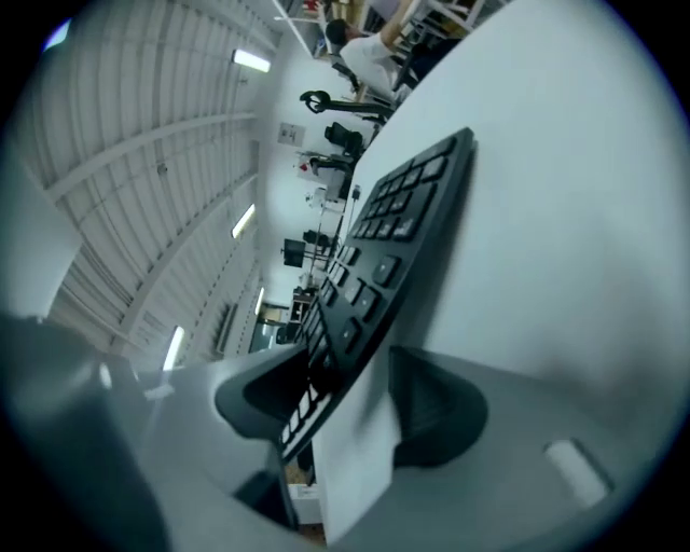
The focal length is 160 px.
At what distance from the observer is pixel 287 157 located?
10.305 feet

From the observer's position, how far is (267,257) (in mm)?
5192

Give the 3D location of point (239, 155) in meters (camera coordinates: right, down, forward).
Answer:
(-2.304, -2.388, 2.679)

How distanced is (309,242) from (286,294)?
1983mm

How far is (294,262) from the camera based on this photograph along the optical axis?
5.258 meters

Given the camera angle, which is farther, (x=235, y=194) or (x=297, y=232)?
(x=297, y=232)

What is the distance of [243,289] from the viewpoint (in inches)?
178.74

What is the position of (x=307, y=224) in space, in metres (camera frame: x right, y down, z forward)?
(-1.149, -1.231, 4.502)

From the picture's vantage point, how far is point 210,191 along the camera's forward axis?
2.202 meters

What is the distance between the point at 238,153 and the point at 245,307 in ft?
13.298

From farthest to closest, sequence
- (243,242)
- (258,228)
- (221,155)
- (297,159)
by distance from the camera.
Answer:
1. (258,228)
2. (243,242)
3. (297,159)
4. (221,155)

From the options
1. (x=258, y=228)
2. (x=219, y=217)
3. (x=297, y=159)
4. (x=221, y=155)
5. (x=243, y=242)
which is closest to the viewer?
(x=221, y=155)

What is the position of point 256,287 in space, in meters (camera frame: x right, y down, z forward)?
(-2.983, 0.640, 4.849)

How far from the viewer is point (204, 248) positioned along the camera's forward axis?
7.991ft

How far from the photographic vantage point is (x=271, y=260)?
5.269 meters

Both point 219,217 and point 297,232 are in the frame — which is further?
point 297,232

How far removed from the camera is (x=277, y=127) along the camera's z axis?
2.610 meters

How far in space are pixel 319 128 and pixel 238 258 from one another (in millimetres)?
3610

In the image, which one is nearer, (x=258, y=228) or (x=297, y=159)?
(x=297, y=159)

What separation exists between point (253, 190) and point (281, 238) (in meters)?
1.669

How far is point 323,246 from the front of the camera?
4801 millimetres

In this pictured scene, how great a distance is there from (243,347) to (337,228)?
4.405 metres

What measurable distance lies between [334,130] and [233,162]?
2.128 m
